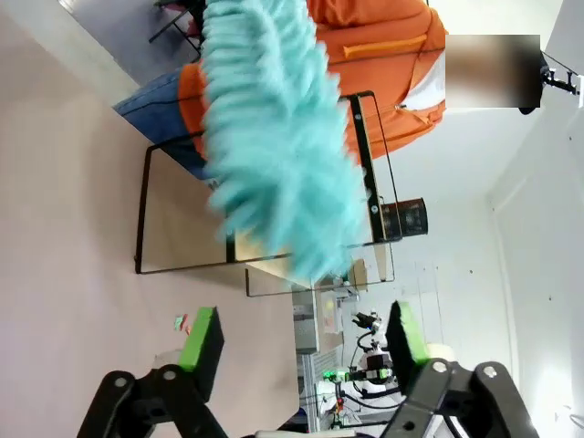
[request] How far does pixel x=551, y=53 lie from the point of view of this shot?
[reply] The scene depth at pixel x=551, y=53 is 1.87 m.
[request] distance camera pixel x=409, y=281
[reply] From the look of it, pixel x=409, y=281 is 3.83 m from the camera.
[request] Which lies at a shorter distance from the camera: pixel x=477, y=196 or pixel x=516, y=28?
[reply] Of pixel x=516, y=28 and pixel x=477, y=196, the one nearer the lens is pixel x=516, y=28.
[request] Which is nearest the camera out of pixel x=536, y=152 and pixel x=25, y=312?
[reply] For pixel x=536, y=152 versus pixel x=25, y=312, closer to the camera is pixel x=25, y=312.
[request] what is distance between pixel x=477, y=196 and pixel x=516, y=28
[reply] Measured point to point, pixel x=477, y=196 and pixel x=516, y=28 are 2.31 m apart.
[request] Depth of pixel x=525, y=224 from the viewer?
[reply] Relative to the camera, pixel x=525, y=224 sits at a depth of 2.99 m.
